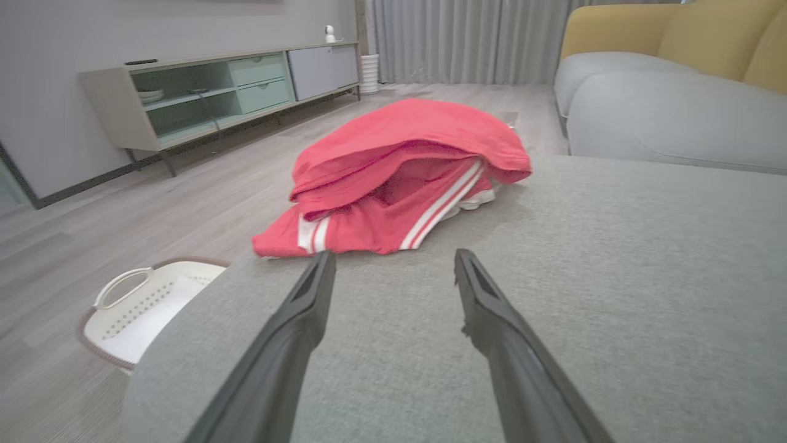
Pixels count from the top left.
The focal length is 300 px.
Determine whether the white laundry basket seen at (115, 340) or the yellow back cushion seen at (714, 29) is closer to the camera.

the white laundry basket

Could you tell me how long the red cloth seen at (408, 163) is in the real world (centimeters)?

24.2 centimeters

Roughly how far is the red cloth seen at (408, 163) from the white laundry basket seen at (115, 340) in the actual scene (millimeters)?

628 millimeters

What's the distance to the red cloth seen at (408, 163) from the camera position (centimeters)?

24.9 centimeters

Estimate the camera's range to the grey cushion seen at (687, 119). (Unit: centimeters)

58.3 centimeters

